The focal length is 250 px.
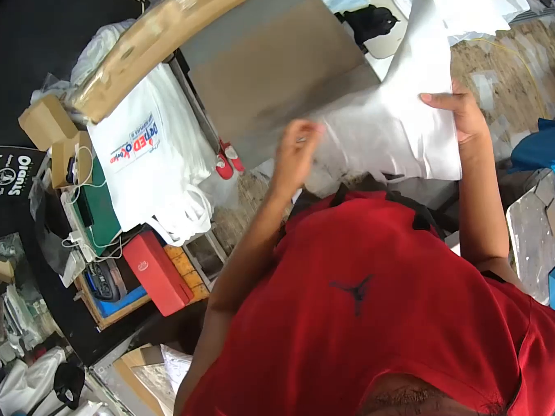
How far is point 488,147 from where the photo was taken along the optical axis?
27.3 centimetres

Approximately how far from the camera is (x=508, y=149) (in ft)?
3.579

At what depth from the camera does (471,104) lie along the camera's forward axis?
24.3cm

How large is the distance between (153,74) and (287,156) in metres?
0.504

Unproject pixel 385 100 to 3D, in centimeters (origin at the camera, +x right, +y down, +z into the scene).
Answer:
(14.1, -14.5, 29.4)

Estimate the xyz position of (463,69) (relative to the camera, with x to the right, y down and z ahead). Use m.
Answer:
(1.140, -0.876, 1.090)

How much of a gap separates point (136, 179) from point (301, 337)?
64.4 cm

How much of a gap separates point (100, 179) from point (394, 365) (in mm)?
1044

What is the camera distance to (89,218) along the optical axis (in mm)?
845

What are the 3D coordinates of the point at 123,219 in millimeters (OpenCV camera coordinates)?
(-462, 37, 656)

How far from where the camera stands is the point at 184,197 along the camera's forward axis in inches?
25.63

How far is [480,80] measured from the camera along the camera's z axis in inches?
42.00

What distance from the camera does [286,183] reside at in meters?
0.392

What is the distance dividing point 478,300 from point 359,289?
12.2 centimetres

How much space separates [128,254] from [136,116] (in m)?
0.712

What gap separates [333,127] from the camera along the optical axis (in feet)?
1.361

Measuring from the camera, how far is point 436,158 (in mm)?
322

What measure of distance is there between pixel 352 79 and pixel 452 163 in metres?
0.282
